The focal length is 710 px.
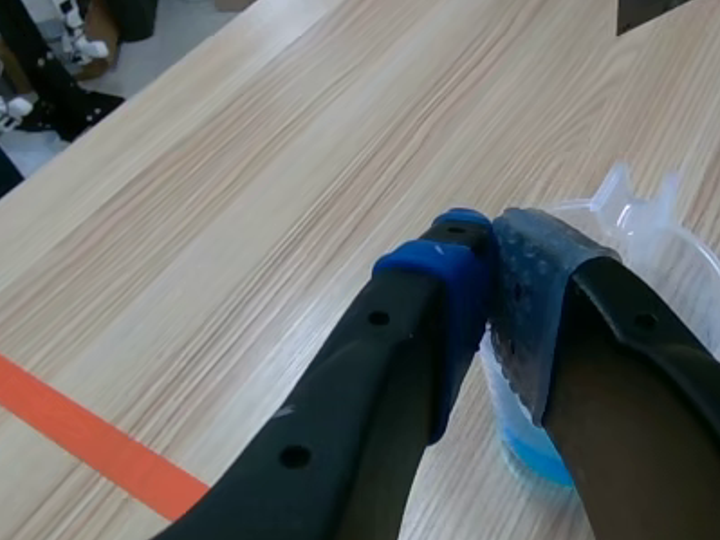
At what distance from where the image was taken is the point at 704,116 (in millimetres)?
424

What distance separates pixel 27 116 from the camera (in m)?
1.891

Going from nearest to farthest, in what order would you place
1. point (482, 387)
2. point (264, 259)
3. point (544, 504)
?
point (544, 504)
point (482, 387)
point (264, 259)

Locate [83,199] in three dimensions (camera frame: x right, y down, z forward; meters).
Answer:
(-0.175, -0.045, 0.468)

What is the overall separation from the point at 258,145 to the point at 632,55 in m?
0.267

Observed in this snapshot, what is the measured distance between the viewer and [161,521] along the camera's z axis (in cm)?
31.0

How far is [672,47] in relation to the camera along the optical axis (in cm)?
47.8

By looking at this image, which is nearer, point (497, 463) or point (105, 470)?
point (497, 463)

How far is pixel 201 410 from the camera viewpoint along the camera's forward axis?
34.4 cm

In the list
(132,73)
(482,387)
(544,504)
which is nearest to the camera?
(544,504)

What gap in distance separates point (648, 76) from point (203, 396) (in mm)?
349

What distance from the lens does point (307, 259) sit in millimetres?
400

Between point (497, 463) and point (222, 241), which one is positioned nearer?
point (497, 463)

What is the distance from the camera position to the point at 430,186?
0.423 metres

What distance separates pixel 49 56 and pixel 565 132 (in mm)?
1721

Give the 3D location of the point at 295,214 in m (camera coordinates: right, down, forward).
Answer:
(-0.038, -0.034, 0.426)

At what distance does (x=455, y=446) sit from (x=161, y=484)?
0.130m

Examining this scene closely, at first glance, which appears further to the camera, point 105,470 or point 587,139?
point 587,139

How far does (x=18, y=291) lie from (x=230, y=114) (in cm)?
18.1

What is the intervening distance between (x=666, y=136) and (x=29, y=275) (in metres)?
0.388

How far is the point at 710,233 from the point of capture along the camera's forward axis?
1.187ft

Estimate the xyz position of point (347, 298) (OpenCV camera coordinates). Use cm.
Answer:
(-0.6, 1.5, 37.5)

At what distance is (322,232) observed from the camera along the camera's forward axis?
0.413 metres
